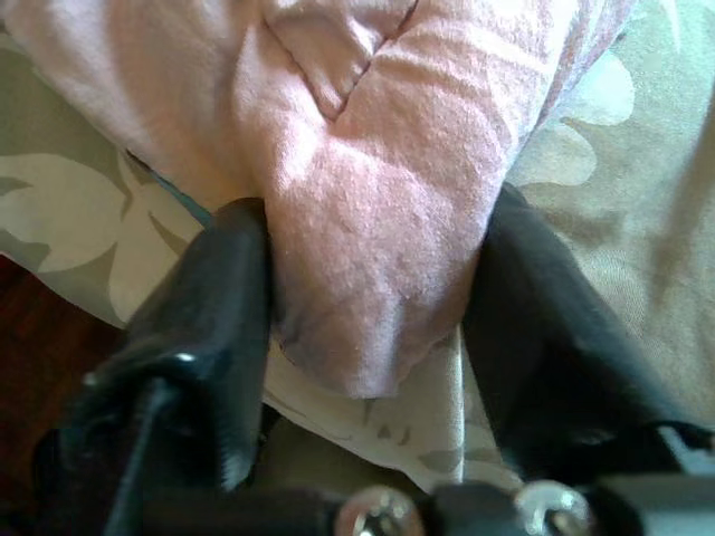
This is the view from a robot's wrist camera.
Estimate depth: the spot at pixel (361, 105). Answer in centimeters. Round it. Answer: I'd say 8 cm.
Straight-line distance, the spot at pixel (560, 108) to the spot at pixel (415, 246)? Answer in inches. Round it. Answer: 2 in
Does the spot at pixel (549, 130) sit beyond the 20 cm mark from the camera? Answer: No
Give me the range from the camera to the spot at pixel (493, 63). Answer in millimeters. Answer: Maybe 75 mm.
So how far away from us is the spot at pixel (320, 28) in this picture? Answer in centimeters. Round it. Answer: Somewhere near 8 cm.
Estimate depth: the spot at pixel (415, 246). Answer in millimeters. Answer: 73 mm from the camera.
